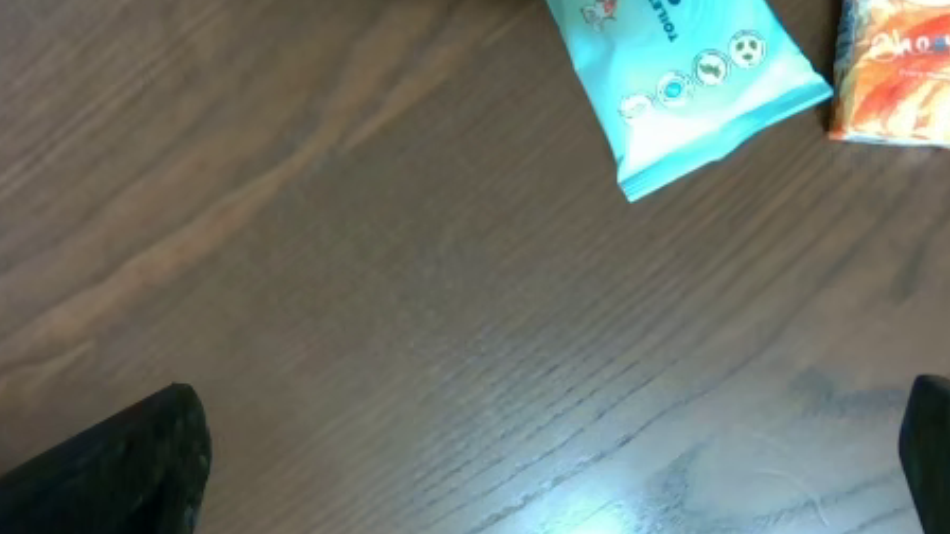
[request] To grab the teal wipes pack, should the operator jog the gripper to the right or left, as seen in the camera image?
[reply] right
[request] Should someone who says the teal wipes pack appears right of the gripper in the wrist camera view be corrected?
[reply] no
